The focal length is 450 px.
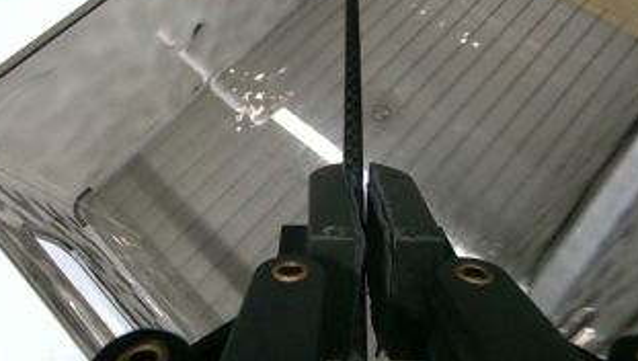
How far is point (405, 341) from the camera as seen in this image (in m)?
0.08

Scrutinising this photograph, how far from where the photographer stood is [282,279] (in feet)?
0.22

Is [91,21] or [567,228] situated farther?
[567,228]

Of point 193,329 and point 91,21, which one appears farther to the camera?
point 193,329

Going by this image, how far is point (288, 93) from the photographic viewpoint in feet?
0.70

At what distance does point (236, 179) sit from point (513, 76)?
0.451 ft

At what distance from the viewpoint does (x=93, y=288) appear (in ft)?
0.50

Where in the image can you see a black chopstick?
(349, 44)

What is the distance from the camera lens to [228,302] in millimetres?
183

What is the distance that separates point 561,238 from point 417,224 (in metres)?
0.13

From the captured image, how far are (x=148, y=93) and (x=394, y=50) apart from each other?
0.12m

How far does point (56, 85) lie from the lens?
15.4 cm

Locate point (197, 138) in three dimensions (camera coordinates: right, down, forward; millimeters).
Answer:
(-57, -20, 208)

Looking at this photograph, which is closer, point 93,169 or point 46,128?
point 46,128

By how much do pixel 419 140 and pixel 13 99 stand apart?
0.16 metres

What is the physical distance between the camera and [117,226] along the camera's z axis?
0.645ft

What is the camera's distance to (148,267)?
0.622ft

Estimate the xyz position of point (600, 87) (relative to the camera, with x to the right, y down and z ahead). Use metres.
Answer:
(0.129, -0.043, 0.204)
